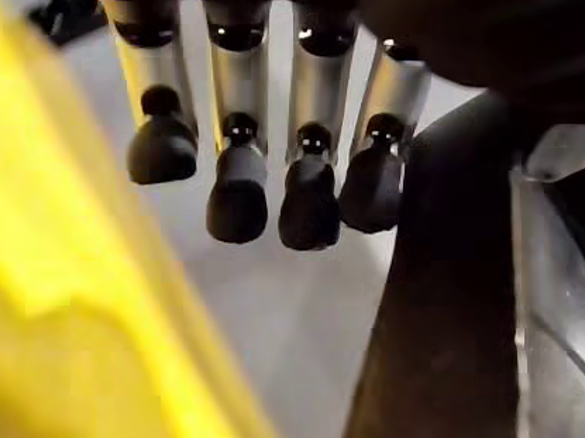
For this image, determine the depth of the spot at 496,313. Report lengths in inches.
I'd estimate 2.9 in.
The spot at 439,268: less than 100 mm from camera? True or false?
True
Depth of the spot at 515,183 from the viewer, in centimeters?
8.2 cm from the camera.
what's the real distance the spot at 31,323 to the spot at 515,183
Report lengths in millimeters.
Estimated: 161 mm.
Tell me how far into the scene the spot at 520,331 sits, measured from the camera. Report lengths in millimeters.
Depth: 70 mm.
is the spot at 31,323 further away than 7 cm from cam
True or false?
True
